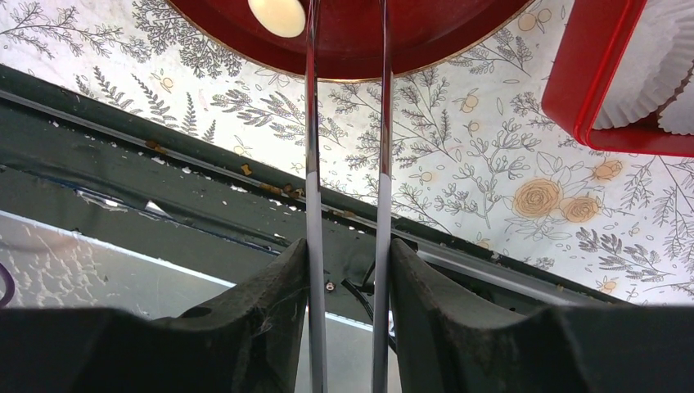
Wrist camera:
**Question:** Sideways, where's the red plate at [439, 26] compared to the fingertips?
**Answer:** right 60 mm

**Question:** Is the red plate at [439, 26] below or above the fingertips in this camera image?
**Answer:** above

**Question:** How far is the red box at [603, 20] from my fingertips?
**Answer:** 190 mm

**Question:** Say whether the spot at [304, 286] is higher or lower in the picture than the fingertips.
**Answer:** lower

